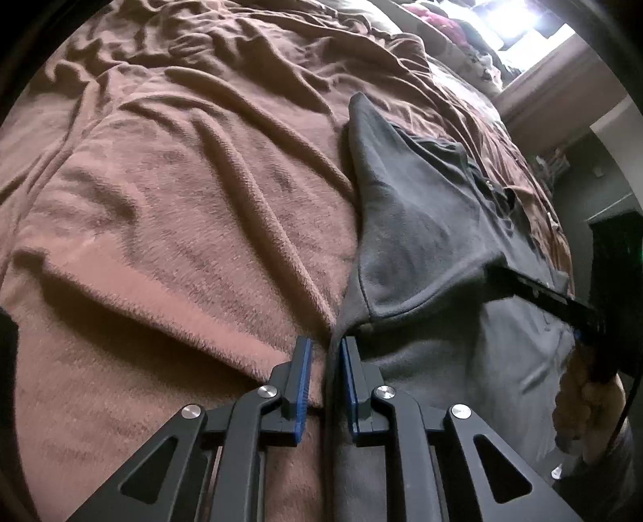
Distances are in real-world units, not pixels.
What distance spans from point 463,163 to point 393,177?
194 millimetres

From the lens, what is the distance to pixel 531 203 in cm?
44.7

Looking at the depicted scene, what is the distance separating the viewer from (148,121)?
0.135 m

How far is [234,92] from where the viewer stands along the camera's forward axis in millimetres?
172

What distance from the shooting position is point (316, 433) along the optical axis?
10.1 cm

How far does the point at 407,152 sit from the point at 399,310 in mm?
176

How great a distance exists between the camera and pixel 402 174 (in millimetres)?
207

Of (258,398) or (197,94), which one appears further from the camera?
(197,94)

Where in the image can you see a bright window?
(520,35)

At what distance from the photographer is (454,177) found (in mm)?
282

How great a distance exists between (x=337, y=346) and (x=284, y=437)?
0.199 feet

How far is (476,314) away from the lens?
187 millimetres

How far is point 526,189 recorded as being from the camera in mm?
432

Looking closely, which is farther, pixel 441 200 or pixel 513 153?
pixel 513 153

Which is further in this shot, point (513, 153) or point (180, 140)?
point (513, 153)

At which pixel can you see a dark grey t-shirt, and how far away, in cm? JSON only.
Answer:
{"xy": [426, 224], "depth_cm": 18.6}

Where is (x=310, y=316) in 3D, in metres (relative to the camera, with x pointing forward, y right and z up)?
(0.126, -0.006, -0.028)

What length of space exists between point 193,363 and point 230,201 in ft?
0.297

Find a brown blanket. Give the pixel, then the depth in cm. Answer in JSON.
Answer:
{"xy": [179, 200], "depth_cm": 12.4}

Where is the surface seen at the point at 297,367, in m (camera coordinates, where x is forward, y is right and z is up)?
(0.087, -0.009, -0.040)
